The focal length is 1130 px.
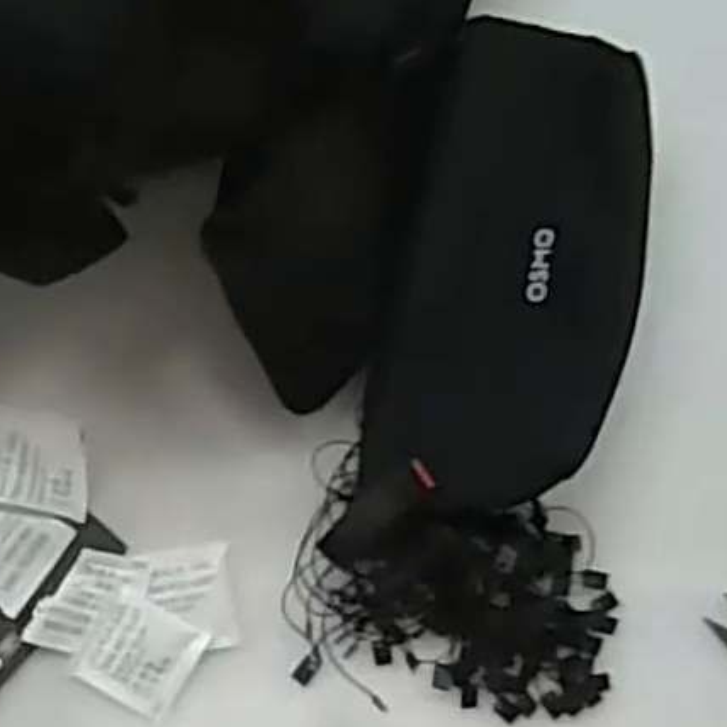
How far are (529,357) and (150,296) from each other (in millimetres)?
147

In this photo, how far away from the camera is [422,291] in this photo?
424 mm

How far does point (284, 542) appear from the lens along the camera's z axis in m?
0.427

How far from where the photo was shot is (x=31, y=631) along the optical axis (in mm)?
414

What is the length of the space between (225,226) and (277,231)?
1.8 cm

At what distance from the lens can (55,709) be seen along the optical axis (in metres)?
0.414

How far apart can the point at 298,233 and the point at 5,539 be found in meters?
0.158

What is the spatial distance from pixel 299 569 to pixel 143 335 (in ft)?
0.359

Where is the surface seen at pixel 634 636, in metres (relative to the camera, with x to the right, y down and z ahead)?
(0.105, 0.106, 0.432)

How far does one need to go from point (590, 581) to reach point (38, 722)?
219 mm

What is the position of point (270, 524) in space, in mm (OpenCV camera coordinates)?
(-36, 62, 429)

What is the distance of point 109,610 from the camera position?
0.413 meters

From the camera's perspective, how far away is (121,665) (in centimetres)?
41.3

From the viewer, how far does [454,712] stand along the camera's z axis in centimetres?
42.4

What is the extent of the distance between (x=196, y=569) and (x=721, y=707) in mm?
210

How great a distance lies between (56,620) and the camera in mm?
414

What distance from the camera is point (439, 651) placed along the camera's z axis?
42.5 centimetres

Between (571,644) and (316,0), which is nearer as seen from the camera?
(316,0)

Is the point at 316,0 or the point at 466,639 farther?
the point at 466,639

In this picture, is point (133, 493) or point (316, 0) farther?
point (133, 493)

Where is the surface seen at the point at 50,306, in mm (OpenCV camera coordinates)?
(-120, -21, 435)
